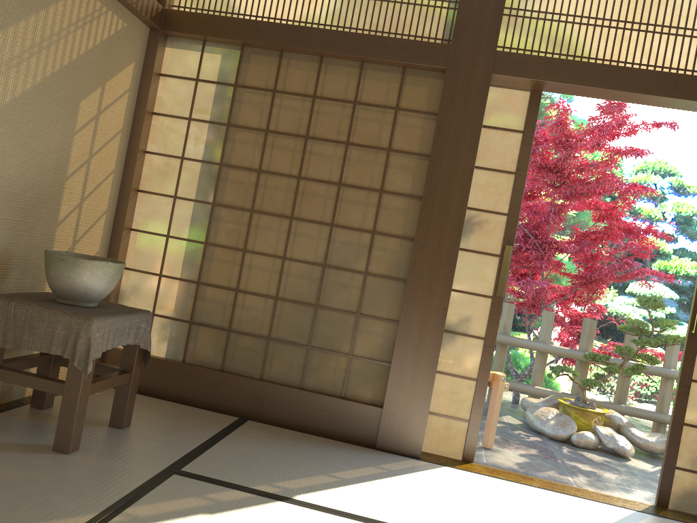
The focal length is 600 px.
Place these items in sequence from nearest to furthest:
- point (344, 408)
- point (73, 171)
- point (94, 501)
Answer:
1. point (94, 501)
2. point (73, 171)
3. point (344, 408)

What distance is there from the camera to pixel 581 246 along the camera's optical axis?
6375 mm

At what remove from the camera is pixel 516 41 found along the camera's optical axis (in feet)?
11.5

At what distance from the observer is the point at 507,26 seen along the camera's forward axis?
3513 millimetres

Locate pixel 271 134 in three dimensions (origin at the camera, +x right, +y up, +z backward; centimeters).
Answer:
(-47, 78, -371)

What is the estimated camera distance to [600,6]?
3439mm

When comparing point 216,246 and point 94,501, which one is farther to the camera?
point 216,246

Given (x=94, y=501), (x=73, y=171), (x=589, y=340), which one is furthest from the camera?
(x=589, y=340)

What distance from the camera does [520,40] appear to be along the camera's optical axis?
3.50m

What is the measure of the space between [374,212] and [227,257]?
947 millimetres

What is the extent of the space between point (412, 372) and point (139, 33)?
8.53 ft

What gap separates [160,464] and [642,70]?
3179mm

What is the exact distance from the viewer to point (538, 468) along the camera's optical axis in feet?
13.3

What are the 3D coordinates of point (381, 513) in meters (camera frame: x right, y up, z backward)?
(0.14, -1.06, -2.55)

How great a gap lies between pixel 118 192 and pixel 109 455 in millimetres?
1742

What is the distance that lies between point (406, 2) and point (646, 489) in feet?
11.5

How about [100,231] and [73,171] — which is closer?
[73,171]

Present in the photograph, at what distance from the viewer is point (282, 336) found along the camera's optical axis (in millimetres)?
3663

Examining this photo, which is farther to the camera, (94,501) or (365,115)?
(365,115)

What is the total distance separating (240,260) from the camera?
372cm

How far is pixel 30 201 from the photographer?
299cm

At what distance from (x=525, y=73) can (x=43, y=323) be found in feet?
9.12

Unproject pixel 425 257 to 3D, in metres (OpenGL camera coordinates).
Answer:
(0.44, 0.02, -3.45)
